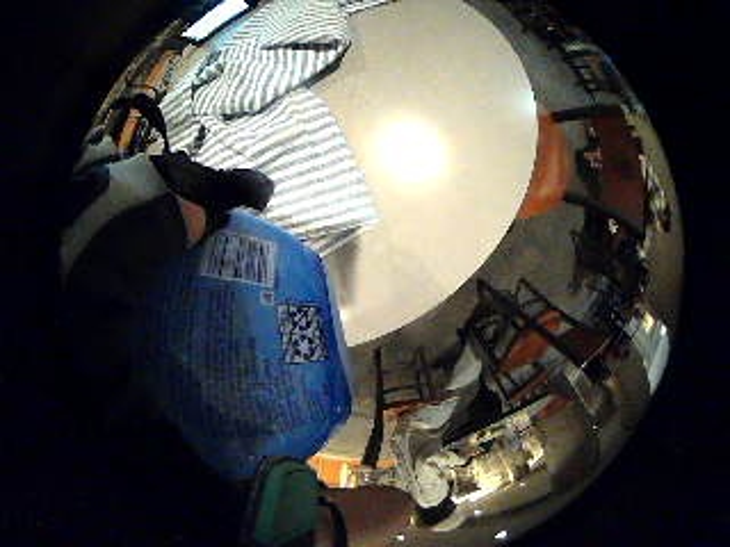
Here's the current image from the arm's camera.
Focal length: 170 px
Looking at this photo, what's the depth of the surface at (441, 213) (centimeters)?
Somewhere near 15.3 centimeters.

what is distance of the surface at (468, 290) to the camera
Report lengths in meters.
About 0.963 meters.

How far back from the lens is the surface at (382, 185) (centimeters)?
I'd say 14.5 centimeters.

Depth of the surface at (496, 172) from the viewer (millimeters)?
Roughly 135 millimeters.

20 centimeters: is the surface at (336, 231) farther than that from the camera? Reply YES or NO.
NO

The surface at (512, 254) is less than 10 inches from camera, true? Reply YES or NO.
NO

